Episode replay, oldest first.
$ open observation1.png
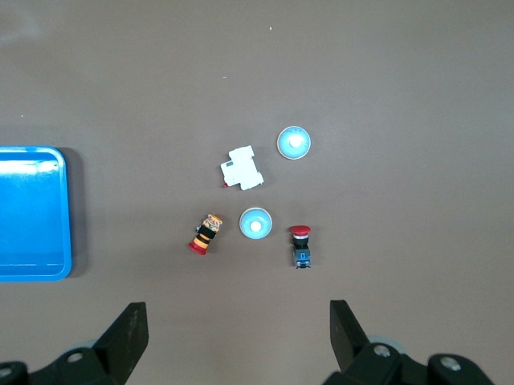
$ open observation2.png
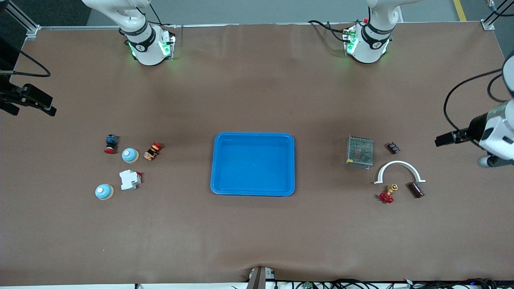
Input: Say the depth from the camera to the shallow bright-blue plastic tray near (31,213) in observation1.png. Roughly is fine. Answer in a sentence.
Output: The estimated depth of the shallow bright-blue plastic tray near (31,213) in observation1.png from the camera is 619 mm.
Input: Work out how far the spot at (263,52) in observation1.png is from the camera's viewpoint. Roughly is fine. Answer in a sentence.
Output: Measured from the camera, the spot at (263,52) in observation1.png is 594 mm away.
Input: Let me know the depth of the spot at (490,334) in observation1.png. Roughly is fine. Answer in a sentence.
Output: Measured from the camera, the spot at (490,334) in observation1.png is 646 mm away.
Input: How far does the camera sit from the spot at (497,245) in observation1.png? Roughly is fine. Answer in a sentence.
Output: The z-distance from the camera to the spot at (497,245) in observation1.png is 628 mm.
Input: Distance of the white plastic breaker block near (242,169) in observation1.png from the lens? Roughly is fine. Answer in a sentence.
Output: Along the camera's viewing axis, the white plastic breaker block near (242,169) in observation1.png is 581 mm out.
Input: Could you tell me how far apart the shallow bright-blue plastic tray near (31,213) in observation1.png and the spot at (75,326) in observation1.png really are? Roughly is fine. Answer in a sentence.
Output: From the shallow bright-blue plastic tray near (31,213) in observation1.png to the spot at (75,326) in observation1.png it is 251 mm.
